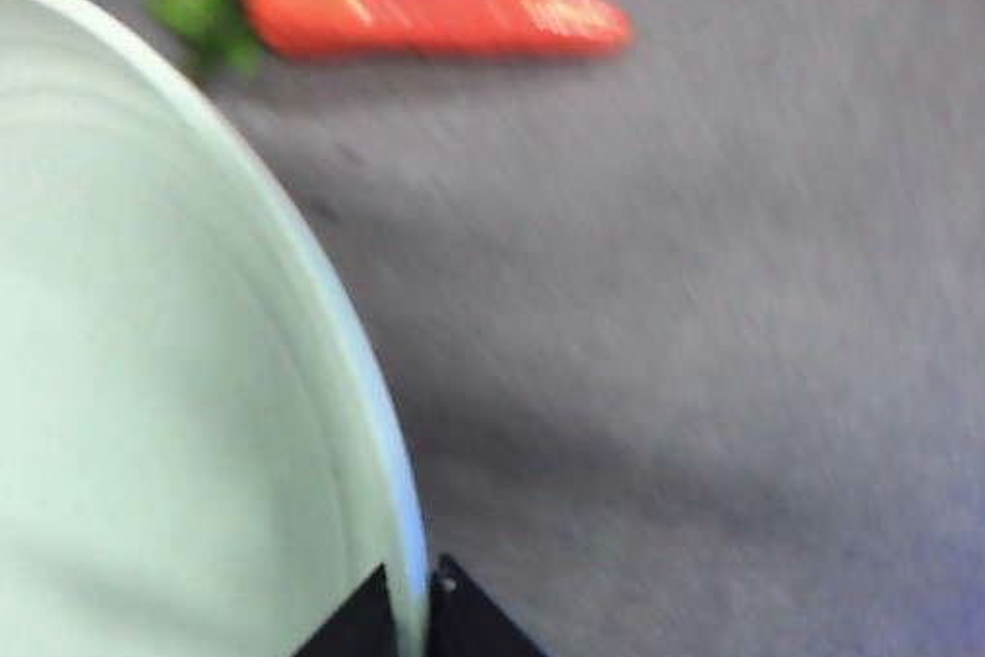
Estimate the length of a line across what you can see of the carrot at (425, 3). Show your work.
Actual span: about 17.6 cm
Endpoints: (150, 3), (613, 3)
Span in pixels = 613 - 150 = 463 px
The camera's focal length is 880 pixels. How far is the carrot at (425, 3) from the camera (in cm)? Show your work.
Distance from the camera = focal length * actual span / span in pixels = 880 * 17.6 / 463 = 33.5 cm
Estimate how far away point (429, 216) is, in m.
0.321
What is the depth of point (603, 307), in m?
0.291
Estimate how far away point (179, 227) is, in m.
0.142
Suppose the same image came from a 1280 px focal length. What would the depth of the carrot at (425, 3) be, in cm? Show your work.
Distance from the camera = focal length * actual span / span in pixels = 1280 * 17.6 / 463 = 48.7 cm
